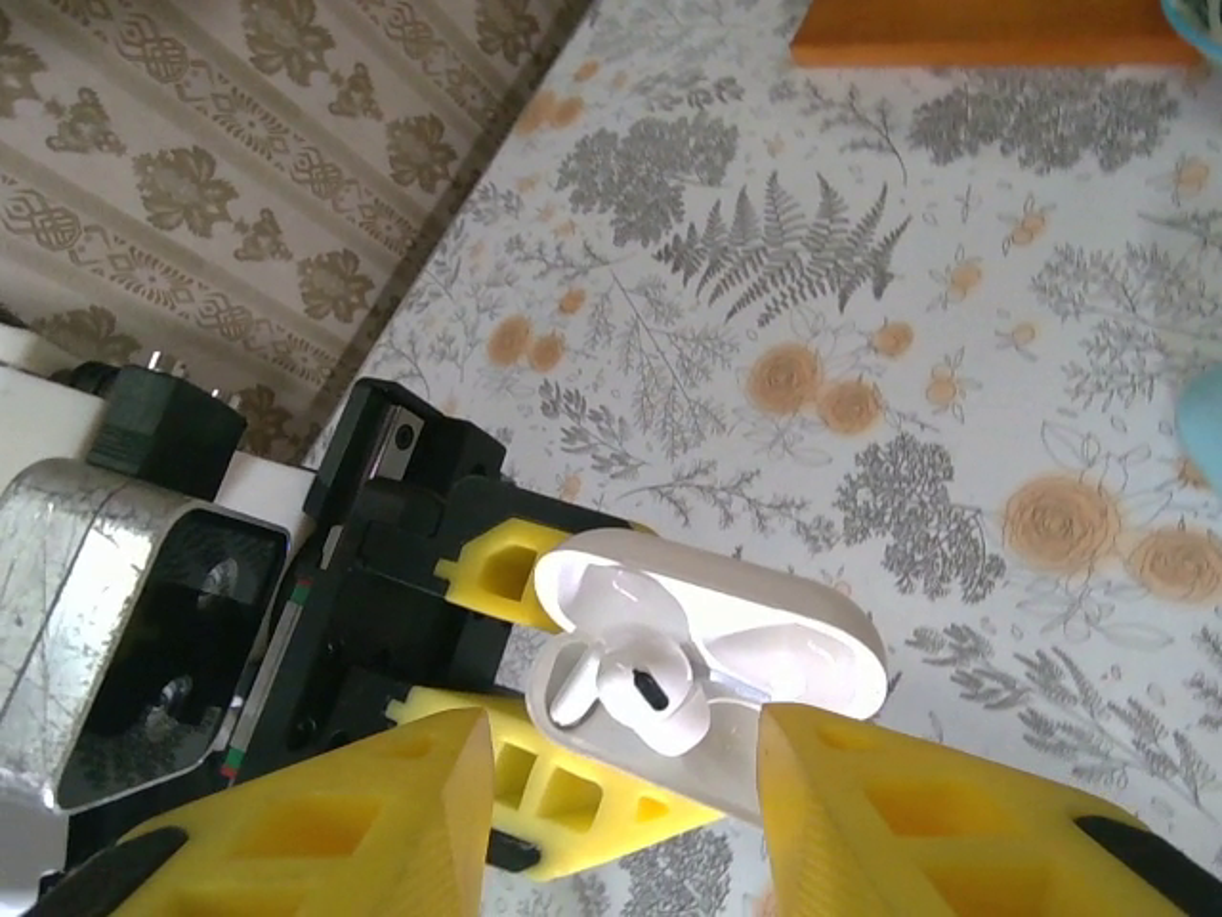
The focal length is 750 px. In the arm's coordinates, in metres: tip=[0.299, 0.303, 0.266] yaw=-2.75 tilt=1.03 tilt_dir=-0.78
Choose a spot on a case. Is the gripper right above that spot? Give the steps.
Case: at (783, 640)
Where the gripper would land: (752, 763)
Offset right in the picture ≈ 0.011 m
Offset up in the picture ≈ 0.016 m
Picture right, in the arm's axes = (cos(yaw), sin(yaw)) = (cos(-2.75), sin(-2.75)) = (-0.924, -0.382)
Picture up, in the arm's axes = (-sin(yaw), cos(yaw)) = (0.382, -0.924)
Move = offset right * picture right + offset up * picture up = 0.011 * (-0.924, -0.382) + 0.016 * (0.382, -0.924) = (-0.004, -0.019) m
Target = tip + move = (0.299, 0.303) + (-0.004, -0.019) = (0.295, 0.284) m
Distance to move = sqrt((-0.004)^2 + (-0.019)^2) = 0.019 m
Lined up (within 0.02 m)? 0.019 < 0.02, so yes
